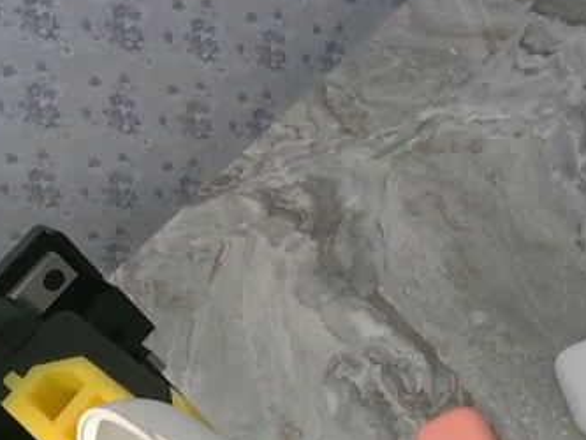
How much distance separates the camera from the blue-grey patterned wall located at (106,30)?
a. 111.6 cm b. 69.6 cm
b
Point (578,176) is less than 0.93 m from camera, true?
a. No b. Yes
b
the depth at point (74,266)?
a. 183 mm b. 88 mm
a
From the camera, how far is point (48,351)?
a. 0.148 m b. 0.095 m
a
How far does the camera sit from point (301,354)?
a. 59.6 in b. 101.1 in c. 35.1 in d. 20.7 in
d
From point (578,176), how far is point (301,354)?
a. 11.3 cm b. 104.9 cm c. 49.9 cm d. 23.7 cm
d
